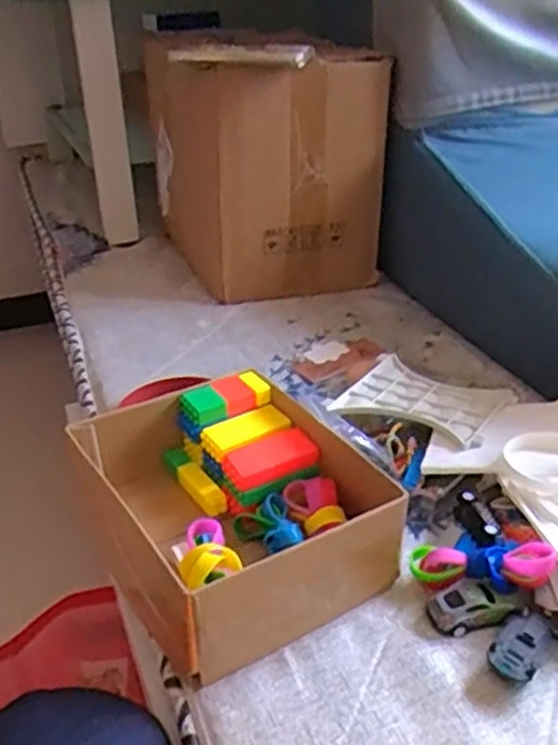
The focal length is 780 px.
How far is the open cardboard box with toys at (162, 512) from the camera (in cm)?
57.9
